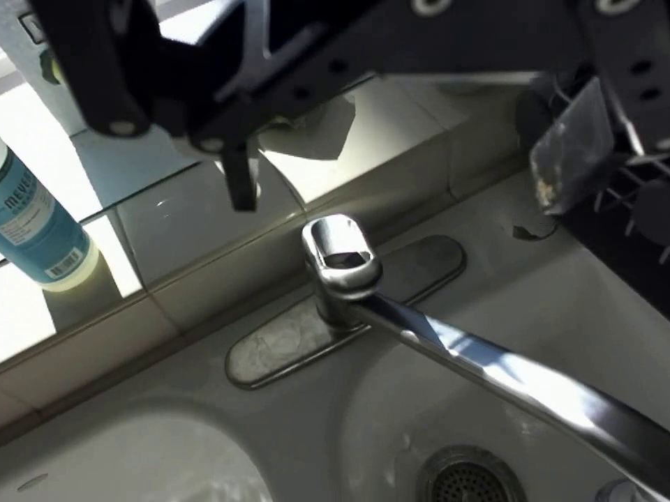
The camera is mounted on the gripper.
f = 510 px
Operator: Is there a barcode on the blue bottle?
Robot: Yes, near its bottom.
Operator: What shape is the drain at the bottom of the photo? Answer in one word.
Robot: Round
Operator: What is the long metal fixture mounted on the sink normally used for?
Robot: It is a faucet, used to deliver water into the sink.
Operator: distance from camera to point x=620, y=249?
Robot: roughly 17.9in
Operator: Depth-wise, how much farther is point x=368, y=231 than point x=566, y=449?
Robot: roughly 4.3in
Operator: Identify whichever of point x=285, y=157 and the spot located at x=338, y=240 lies farther from the camera.
Robot: point x=285, y=157
